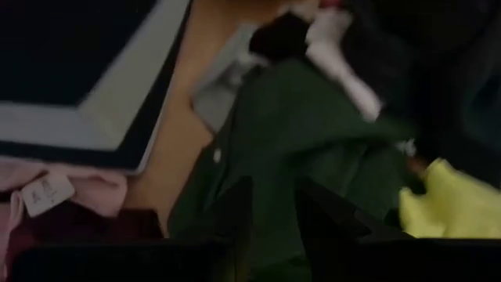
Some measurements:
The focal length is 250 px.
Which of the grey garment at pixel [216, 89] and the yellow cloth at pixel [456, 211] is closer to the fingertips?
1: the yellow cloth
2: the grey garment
1
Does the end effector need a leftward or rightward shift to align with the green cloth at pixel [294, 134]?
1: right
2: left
1
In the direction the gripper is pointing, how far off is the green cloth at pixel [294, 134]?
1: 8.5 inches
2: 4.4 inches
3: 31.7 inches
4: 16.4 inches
2
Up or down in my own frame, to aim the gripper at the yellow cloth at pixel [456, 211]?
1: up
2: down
2
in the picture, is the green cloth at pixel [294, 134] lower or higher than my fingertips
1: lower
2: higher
2
